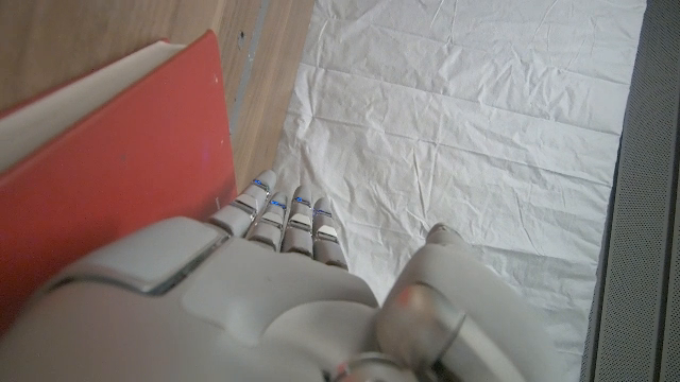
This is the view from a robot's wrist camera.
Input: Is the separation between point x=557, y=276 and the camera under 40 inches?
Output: yes
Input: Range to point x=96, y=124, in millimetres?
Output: Looks like 71 millimetres.
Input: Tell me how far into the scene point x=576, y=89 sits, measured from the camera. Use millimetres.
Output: Maybe 592 millimetres.
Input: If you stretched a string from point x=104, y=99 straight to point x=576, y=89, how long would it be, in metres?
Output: Estimated: 0.88 metres.
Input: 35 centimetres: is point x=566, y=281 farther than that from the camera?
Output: yes
